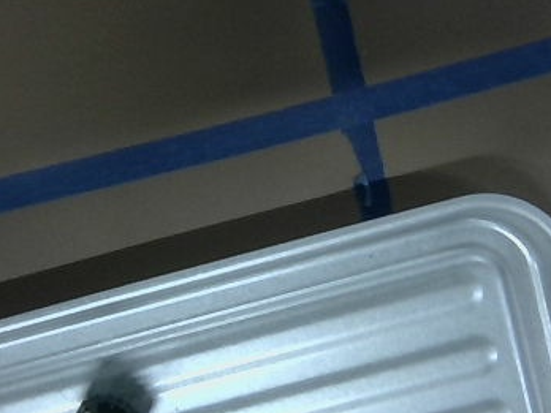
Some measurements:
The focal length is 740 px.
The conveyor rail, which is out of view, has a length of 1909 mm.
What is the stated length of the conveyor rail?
The stated length of the conveyor rail is 1909 mm.
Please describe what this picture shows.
The picture shows part of a ribbed, silver-coloured metal tray with a dark object at the lower edge of the view, beside a brownish surface marked with crossing strips of blue tape.
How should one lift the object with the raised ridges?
It should be gripped by its rim and kept level so that nothing on it slides off.
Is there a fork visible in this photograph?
No, there is no fork.
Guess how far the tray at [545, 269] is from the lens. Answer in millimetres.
213 millimeters
